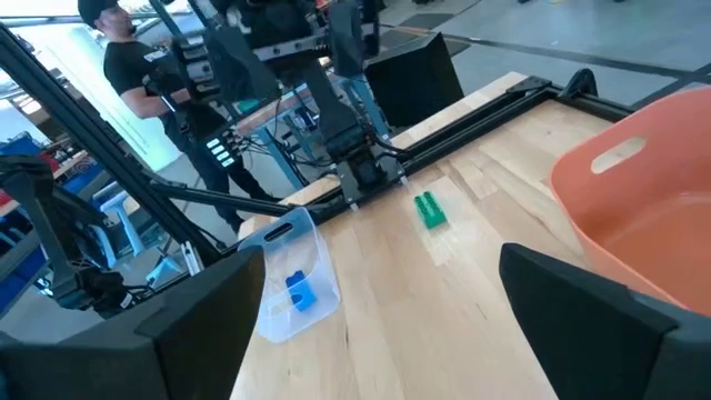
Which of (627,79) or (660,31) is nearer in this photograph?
(627,79)

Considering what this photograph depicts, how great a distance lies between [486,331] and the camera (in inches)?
14.85

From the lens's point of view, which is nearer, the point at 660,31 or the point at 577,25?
the point at 660,31

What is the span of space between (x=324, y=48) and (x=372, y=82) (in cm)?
230.2

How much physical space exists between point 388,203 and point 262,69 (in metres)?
0.404

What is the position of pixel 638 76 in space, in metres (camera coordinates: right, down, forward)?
(1.539, -0.654, 1.927)

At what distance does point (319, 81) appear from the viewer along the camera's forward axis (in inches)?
24.17

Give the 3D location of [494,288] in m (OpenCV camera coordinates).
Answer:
(0.162, 0.105, 0.412)

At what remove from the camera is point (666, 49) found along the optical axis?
1991 mm

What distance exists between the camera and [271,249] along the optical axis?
657mm

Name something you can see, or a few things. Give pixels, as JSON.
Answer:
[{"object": "person", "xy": [121, 56]}]

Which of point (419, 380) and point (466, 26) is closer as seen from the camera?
point (419, 380)

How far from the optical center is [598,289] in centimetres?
7.4

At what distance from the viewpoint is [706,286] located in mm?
310

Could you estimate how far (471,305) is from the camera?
16.13 inches

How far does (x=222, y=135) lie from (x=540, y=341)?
2014 millimetres

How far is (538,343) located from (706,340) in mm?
38

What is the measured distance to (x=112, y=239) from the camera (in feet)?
7.419
